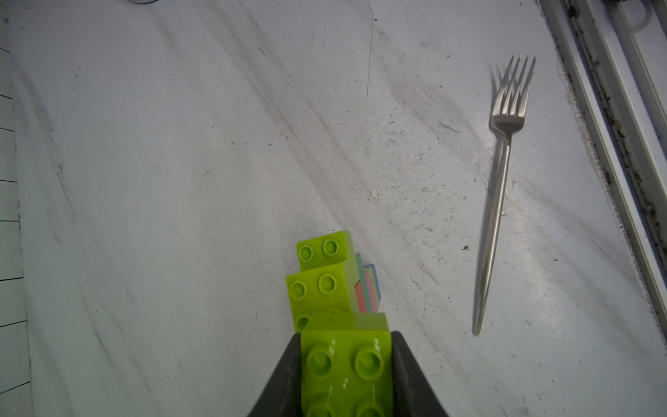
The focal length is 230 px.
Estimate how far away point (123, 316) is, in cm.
27.3
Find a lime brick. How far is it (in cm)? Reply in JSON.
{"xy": [346, 341], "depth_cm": 7.8}
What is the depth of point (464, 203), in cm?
21.0
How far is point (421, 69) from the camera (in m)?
0.225
